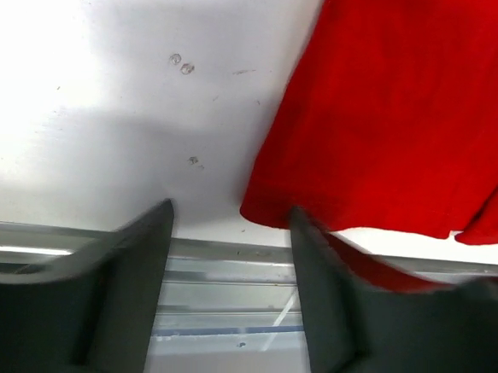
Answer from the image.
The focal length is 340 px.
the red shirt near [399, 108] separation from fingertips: 8.6 cm
